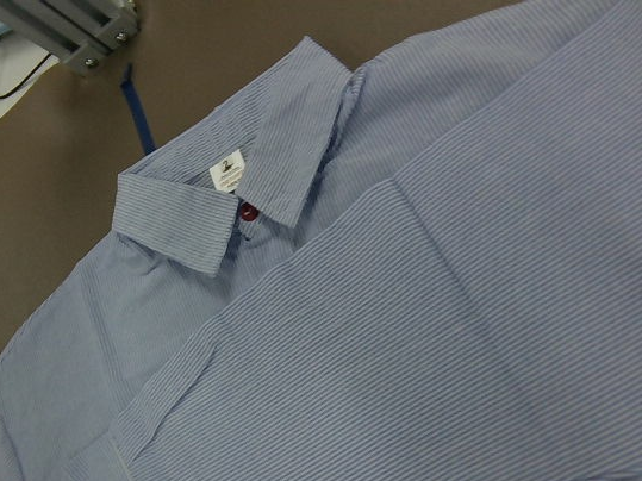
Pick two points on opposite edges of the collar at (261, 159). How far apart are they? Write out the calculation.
Real size ≈ 15.7 cm
Endpoints: (145, 245), (339, 102)
Size in pixels = √((339 − 145)² + (245 − 102)²) = 241 px
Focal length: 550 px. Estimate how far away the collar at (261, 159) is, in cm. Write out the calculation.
Distance from the camera = focal length × real size / size in pixels = 550 × 15.7 / 241 = 35.8 cm
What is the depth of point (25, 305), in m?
0.448
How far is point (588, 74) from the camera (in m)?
0.273
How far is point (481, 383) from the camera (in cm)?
27.6
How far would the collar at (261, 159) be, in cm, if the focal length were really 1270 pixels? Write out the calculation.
Distance from the camera = focal length × real size / size in pixels = 1270 × 15.7 / 241 = 82.7 cm
